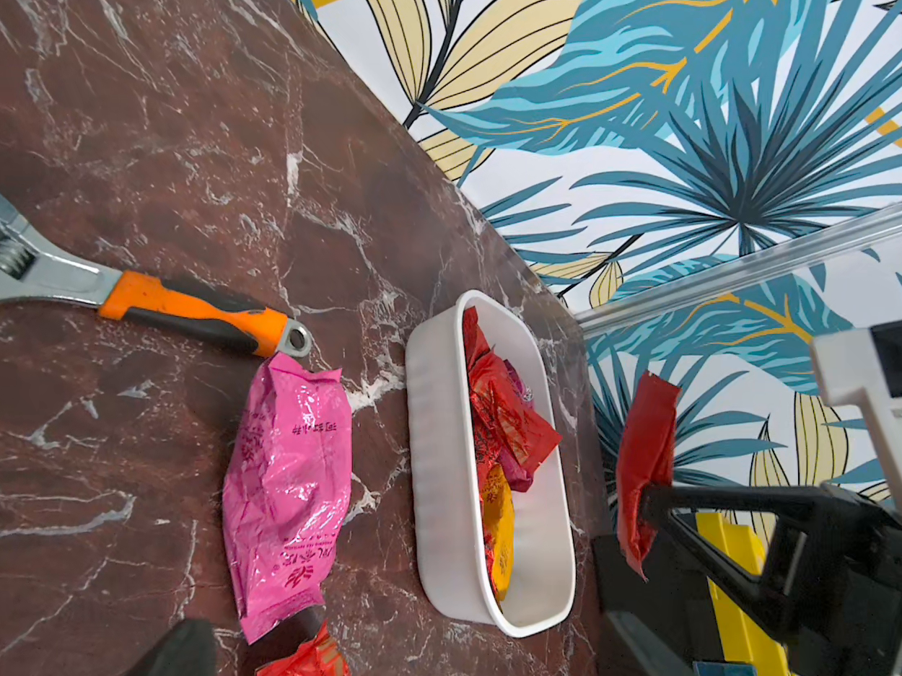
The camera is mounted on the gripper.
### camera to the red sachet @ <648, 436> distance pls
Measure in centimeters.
approx. 28.1 centimetres

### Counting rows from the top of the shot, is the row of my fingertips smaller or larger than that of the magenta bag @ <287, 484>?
larger

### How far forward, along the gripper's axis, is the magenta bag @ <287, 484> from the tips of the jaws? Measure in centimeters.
approx. 12.8 centimetres

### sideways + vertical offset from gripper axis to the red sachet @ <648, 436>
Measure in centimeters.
14.2 centimetres to the right, 7.6 centimetres down

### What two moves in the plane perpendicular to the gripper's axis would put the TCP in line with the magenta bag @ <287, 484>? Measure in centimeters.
5.8 centimetres to the left, 7.3 centimetres down

